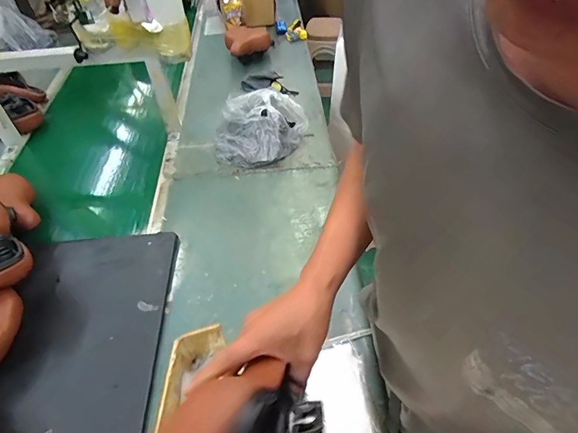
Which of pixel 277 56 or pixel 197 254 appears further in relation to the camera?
pixel 277 56

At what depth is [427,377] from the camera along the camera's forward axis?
35.0 cm

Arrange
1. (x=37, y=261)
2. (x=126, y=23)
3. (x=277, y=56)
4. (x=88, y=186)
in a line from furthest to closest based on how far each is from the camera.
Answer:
1. (x=88, y=186)
2. (x=277, y=56)
3. (x=126, y=23)
4. (x=37, y=261)

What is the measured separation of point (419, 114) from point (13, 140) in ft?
4.78

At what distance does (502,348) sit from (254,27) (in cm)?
171.8

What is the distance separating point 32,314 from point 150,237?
0.970 ft

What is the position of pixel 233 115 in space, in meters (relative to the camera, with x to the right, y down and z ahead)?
(-0.165, -0.303, 1.176)

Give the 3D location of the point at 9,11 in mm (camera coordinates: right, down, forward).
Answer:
(-1328, -971, 1862)

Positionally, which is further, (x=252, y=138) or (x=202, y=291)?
(x=252, y=138)

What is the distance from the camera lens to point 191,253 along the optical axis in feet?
3.22

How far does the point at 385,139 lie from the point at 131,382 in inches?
27.95

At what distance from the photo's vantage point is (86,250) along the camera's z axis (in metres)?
0.95

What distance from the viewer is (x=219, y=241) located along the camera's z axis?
100.7 centimetres

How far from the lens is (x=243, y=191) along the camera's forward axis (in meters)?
1.12

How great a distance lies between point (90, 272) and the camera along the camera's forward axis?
908 millimetres

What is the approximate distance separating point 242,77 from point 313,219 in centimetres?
71.8

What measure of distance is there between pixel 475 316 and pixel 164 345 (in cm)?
70.4

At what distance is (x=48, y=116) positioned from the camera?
151.4 cm

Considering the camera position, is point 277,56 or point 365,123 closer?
point 365,123

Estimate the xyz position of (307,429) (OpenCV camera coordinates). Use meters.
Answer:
(0.018, 0.197, 0.363)

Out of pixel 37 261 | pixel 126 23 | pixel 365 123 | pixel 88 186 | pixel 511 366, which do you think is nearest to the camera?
pixel 511 366

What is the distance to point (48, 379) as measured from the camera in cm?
74.3

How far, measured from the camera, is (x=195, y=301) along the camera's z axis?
882 millimetres
